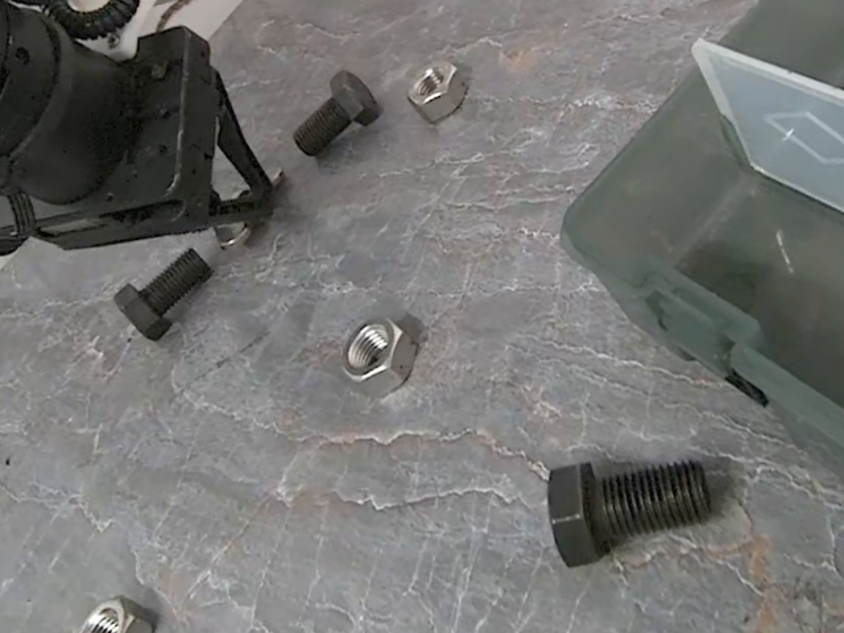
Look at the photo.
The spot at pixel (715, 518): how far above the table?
0.0cm
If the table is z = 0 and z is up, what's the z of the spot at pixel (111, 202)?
8.2cm
